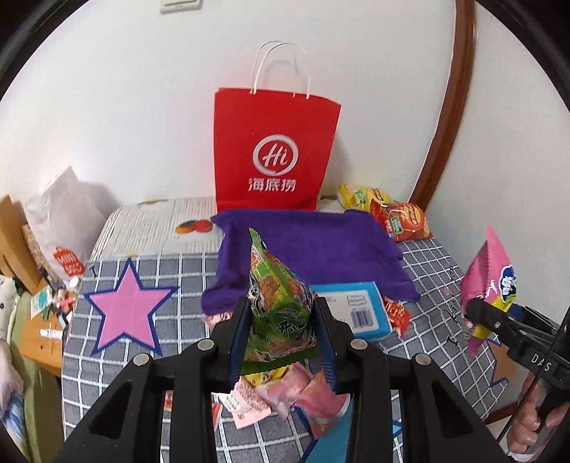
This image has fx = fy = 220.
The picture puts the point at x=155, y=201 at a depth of 48.9 centimeters.
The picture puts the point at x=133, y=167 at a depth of 41.8 centimeters.
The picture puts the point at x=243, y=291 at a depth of 30.3 centimeters.
